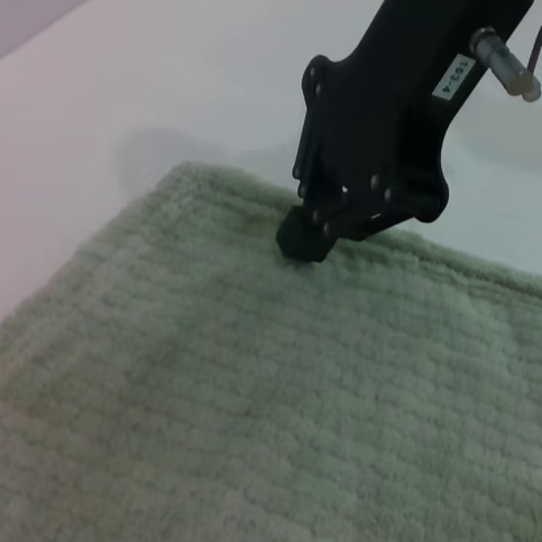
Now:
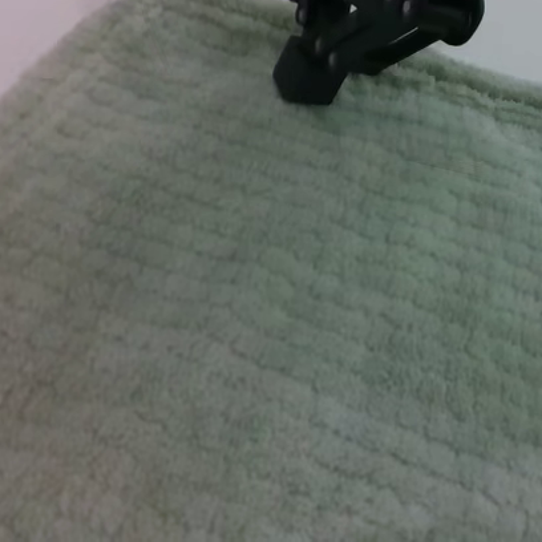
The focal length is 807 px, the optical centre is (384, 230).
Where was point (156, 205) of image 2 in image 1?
[183, 367]
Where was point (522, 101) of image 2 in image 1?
[491, 280]
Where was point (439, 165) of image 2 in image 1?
[421, 334]
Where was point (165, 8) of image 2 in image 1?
[195, 197]
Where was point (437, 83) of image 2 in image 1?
[421, 262]
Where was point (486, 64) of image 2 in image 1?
[461, 247]
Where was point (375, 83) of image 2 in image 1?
[368, 261]
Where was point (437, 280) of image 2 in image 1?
[418, 436]
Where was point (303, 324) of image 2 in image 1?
[305, 474]
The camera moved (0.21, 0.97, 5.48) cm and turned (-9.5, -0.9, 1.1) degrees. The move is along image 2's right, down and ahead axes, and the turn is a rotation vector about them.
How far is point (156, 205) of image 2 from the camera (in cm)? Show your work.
Same point in image 1: (183, 367)
Lens distortion: small
With the camera's turn undone = (183, 367) rotated by (9.5, 0.9, -1.1) degrees = (201, 235)
Parallax in x = 201 - 156 = 45 px
Pixels from centre = 201 - 384 = -183 px
Depth = (focal length * move right - pixels from centre * move ahead) / parallax = (807 * 0.21 - (-183) * 5.48) / 45 = (169.47 - (-1002.84)) / 45 = 1172.31 / 45 = 26.1 cm
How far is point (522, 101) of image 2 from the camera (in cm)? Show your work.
Same point in image 1: (491, 280)
Lens distortion: small
With the camera's turn undone = (491, 280) rotated by (9.5, 0.9, -1.1) degrees = (504, 144)
Parallax in y = 144 - 101 = 43 px
Pixels from centre = 144 - 230 = -86 px
Depth = (focal length * move down - pixels from centre * move ahead) / parallax = (807 * 0.97 - (-86) * 5.48) / 43 = (782.79 - (-471.28)) / 43 = 1254.07 / 43 = 29.2 cm
